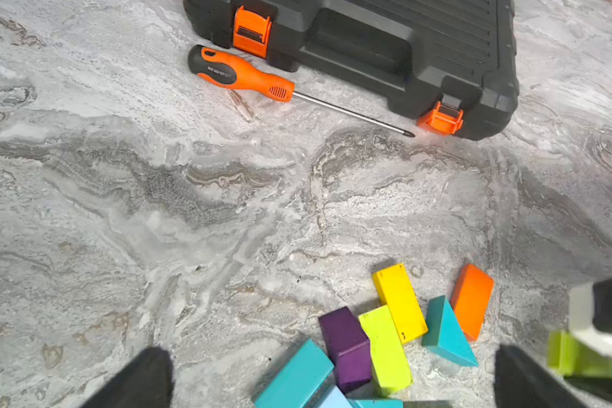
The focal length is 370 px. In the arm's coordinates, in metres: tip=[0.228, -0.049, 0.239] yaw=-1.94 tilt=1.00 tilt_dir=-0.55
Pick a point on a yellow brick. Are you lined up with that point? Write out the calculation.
Yellow brick: pixel (395, 293)
Going straight down, the gripper lands at: (254, 376)
Offset right in the picture ≈ 0.120 m
Offset up in the picture ≈ 0.062 m
Picture right, in the arm's axes = (cos(yaw), sin(yaw)) = (cos(-1.94), sin(-1.94)) = (-0.361, -0.933)
Picture up, in the arm's axes = (-sin(yaw), cos(yaw)) = (0.933, -0.361)
Move = offset right × picture right + offset up × picture up = 0.120 × (-0.361, -0.933) + 0.062 × (0.933, -0.361) = (0.015, -0.134) m
Goal = tip + move = (0.228, -0.049) + (0.015, -0.134) = (0.243, -0.183) m
Distance to move = √(0.015² + (-0.134)²) = 0.135 m
Lined up (within 0.02 m)? 0.135 ≥ 0.02, so no
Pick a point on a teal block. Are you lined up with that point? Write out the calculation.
Teal block: pixel (300, 377)
Going straight down, the gripper lands at: (254, 376)
Offset right in the picture ≈ 0.034 m
Offset up in the picture ≈ -0.002 m
Picture right, in the arm's axes = (cos(yaw), sin(yaw)) = (cos(-1.94), sin(-1.94)) = (-0.361, -0.933)
Picture up, in the arm's axes = (-sin(yaw), cos(yaw)) = (0.933, -0.361)
Move = offset right × picture right + offset up × picture up = 0.034 × (-0.361, -0.933) + (-0.002) × (0.933, -0.361) = (-0.014, -0.031) m
Goal = tip + move = (0.228, -0.049) + (-0.014, -0.031) = (0.214, -0.080) m
Distance to move = √((-0.014)² + (-0.031)²) = 0.034 m
Lined up (within 0.02 m)? 0.034 ≥ 0.02, so no
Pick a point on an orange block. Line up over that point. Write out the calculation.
Orange block: pixel (472, 290)
Going straight down, the gripper lands at: (254, 376)
Offset right in the picture ≈ 0.199 m
Offset up in the picture ≈ 0.067 m
Picture right, in the arm's axes = (cos(yaw), sin(yaw)) = (cos(-1.94), sin(-1.94)) = (-0.361, -0.933)
Picture up, in the arm's axes = (-sin(yaw), cos(yaw)) = (0.933, -0.361)
Move = offset right × picture right + offset up × picture up = 0.199 × (-0.361, -0.933) + 0.067 × (0.933, -0.361) = (-0.009, -0.210) m
Goal = tip + move = (0.228, -0.049) + (-0.009, -0.210) = (0.219, -0.259) m
Distance to move = √((-0.009)² + (-0.210)²) = 0.210 m
Lined up before the move (within 0.02 m)? 0.210 ≥ 0.02, so no
